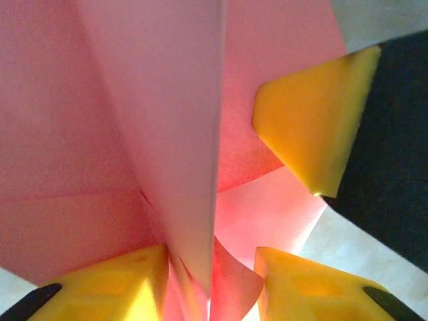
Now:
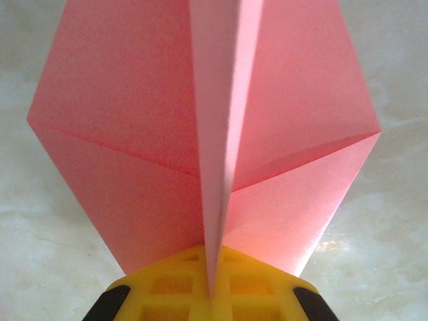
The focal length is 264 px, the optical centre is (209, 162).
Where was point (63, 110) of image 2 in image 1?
out of view
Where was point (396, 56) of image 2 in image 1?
out of view
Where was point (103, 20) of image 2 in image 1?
out of view
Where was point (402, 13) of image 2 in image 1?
out of view
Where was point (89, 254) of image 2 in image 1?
out of view
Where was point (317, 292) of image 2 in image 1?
on the gripper
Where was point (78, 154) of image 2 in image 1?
out of view
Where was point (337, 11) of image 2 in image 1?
out of view
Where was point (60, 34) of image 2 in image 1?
out of view
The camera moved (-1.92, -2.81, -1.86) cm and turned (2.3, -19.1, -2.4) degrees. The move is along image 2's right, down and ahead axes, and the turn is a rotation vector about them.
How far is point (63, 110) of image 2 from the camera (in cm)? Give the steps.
Match in image 1: out of view, so can't triangulate
Estimated depth ≈ 8.1 cm
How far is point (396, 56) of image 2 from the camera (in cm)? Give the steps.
Match in image 1: out of view, so can't triangulate
Estimated depth ≈ 9.3 cm
